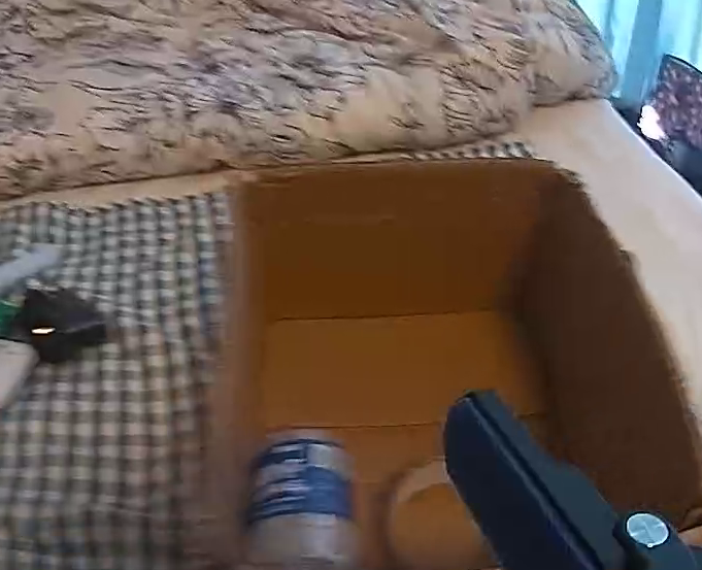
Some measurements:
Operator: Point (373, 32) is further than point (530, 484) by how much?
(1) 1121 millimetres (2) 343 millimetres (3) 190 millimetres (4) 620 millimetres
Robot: 4
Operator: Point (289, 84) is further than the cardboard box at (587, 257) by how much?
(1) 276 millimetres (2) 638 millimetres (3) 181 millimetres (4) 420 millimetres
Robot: 1
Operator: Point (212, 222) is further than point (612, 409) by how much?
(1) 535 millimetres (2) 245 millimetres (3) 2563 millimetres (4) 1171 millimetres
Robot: 2
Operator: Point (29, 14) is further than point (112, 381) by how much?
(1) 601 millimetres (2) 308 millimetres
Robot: 2
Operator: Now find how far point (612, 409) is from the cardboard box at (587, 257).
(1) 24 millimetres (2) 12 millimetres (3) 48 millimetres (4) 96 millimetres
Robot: 4
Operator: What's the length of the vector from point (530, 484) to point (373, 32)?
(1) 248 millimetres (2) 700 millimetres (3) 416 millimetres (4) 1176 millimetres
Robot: 2
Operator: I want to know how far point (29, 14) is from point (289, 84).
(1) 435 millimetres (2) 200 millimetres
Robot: 1
